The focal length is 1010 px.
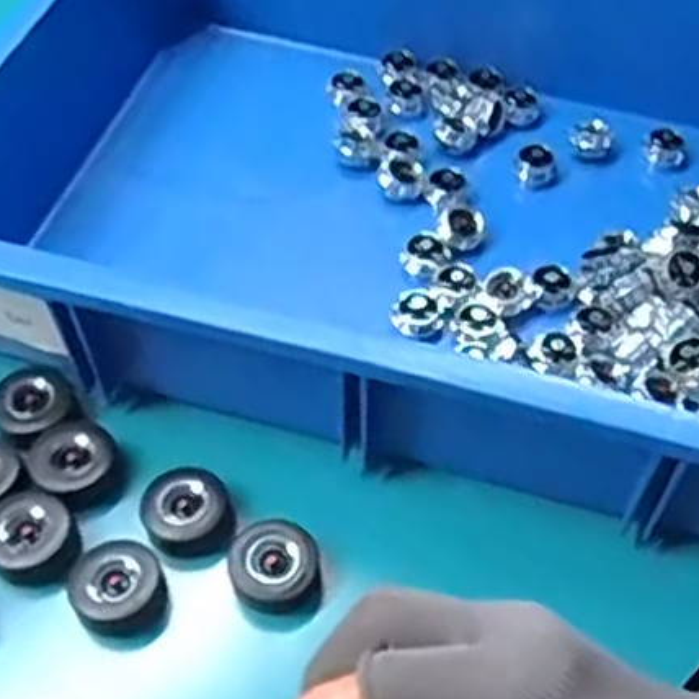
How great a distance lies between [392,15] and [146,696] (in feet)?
1.574

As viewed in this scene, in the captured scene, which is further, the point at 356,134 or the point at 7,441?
the point at 356,134

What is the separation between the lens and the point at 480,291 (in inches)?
19.74

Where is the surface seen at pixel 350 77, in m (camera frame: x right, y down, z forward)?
(0.001, -0.156, 0.601)

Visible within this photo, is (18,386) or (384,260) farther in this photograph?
(384,260)

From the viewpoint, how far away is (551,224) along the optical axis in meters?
0.564

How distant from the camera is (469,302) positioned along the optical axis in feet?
1.636

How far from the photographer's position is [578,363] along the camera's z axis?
475mm

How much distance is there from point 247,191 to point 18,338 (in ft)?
0.506

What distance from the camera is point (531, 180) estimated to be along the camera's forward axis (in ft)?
1.836

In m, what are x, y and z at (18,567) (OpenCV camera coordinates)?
(-0.136, 0.091, 0.419)

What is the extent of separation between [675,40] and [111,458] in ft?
1.233

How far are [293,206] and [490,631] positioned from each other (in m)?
0.306

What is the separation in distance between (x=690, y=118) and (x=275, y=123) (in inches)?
9.56

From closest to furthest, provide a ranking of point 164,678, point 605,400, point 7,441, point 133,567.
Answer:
1. point 605,400
2. point 133,567
3. point 7,441
4. point 164,678

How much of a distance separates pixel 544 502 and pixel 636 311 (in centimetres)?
10.6

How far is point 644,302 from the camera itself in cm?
48.1

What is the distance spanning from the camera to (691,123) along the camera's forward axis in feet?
1.965

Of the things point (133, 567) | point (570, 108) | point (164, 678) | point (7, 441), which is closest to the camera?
point (133, 567)

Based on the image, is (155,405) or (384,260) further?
(384,260)

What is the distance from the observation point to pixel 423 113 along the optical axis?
0.590m

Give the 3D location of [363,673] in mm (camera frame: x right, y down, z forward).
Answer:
(4, 101, 306)

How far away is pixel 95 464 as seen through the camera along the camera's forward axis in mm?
453
